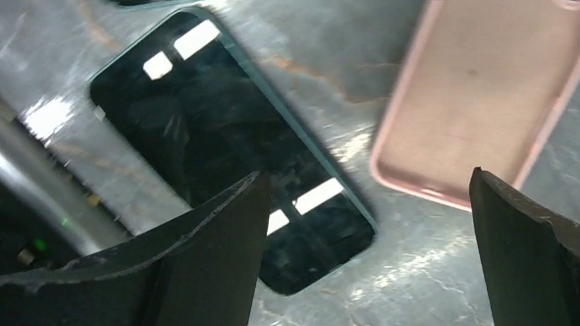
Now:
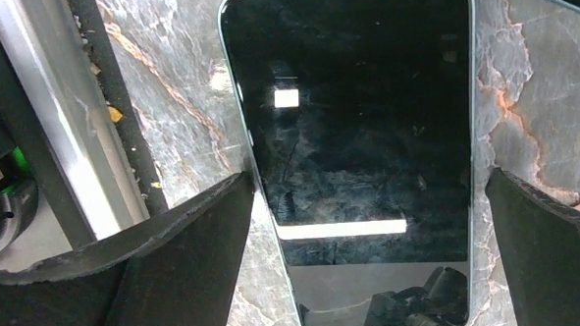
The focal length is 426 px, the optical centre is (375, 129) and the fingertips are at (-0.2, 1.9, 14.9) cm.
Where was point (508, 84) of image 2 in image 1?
[279, 52]
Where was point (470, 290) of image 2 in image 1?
[358, 208]
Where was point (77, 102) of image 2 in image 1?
[63, 200]
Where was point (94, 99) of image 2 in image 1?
[75, 195]
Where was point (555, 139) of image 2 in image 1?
[337, 69]
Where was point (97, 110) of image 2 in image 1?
[81, 201]
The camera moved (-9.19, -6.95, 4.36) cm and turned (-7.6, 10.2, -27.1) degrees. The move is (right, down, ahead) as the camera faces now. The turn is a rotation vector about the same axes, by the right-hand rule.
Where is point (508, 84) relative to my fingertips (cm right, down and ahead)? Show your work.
Same point in image 1: (279, 52)
Lens distortion: small
With the camera's turn undone = (279, 52) rotated by (7.6, -10.2, 27.1) degrees = (257, -70)
Shift in x = 257 - 508 = -251 px
Pixels from centre = 257 - 375 = -118 px
Depth = (focal length × move right - pixels from centre × move ahead) / shift = (426 × (-9.19) - (-118) × 4.36) / (-251) = (-3914.94 - (-514.48)) / (-251) = -3400.46 / (-251) = 13.5 cm
Right of the camera = (x - centre x) × depth / focal length = (508 - 375) × 13.5 / 426 = 4.2 cm
Down from the camera = (y - centre y) × depth / focal length = (84 - 129) × 13.5 / 426 = -1.4 cm
From the fingertips = (right, down, depth) - fingertips = (4.2, -1.4, 13.5) - (-0.2, 1.9, 14.9) = (4.4, -3.3, -1.4) cm
Between the fingers? no
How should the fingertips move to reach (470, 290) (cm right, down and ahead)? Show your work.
Same point in image 1: (358, 208)
Lens distortion: small
With the camera's turn undone = (358, 208) rotated by (7.6, -10.2, 27.1) degrees = (262, 120)
Shift in x = 262 - 470 = -208 px
Pixels from centre = 262 - 375 = -113 px
Depth = (focal length × move right - pixels from centre × move ahead) / shift = (426 × (-9.19) - (-113) × 4.36) / (-208) = (-3914.94 - (-492.68)) / (-208) = -3422.26 / (-208) = 16.5 cm
Right of the camera = (x - centre x) × depth / focal length = (470 - 375) × 16.5 / 426 = 3.7 cm
Down from the camera = (y - centre y) × depth / focal length = (290 - 129) × 16.5 / 426 = 6.2 cm
From the fingertips = (right, down, depth) - fingertips = (3.7, 6.2, 16.5) - (-0.2, 1.9, 14.9) = (3.9, 4.3, 1.6) cm
Between the fingers? no
